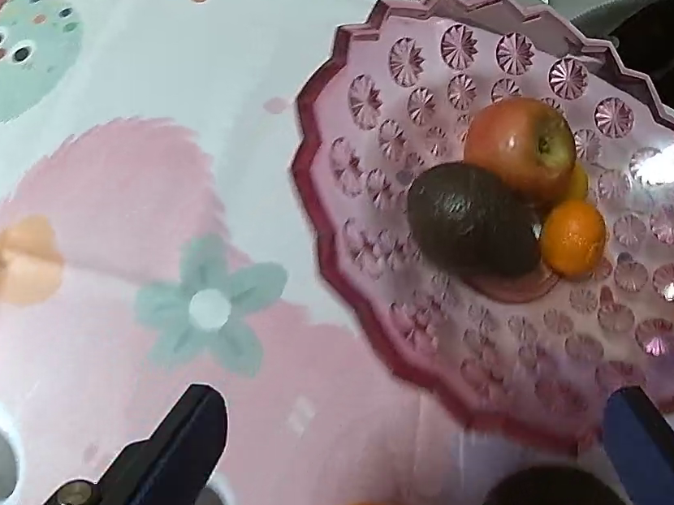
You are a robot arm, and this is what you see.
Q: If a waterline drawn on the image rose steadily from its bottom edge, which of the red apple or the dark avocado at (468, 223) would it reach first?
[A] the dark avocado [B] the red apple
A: A
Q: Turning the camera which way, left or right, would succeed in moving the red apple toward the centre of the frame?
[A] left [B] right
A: B
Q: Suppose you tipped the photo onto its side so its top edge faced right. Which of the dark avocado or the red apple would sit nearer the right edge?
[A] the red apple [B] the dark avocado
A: A
